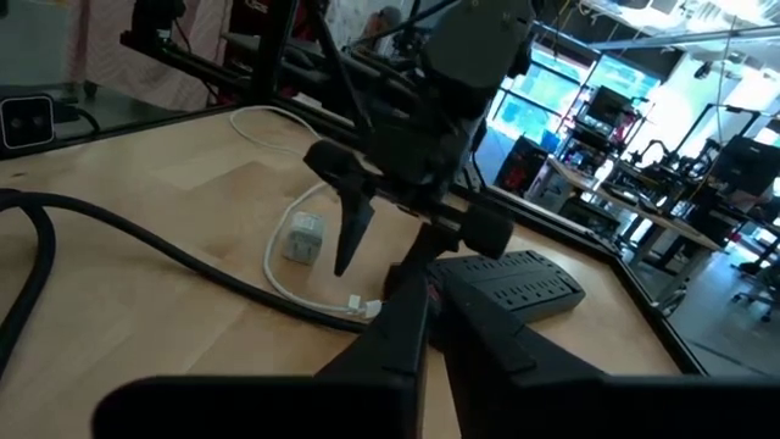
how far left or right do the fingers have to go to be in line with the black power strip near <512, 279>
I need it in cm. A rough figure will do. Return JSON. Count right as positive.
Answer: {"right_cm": 12}
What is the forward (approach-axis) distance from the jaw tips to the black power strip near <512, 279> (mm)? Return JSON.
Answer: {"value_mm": 302}
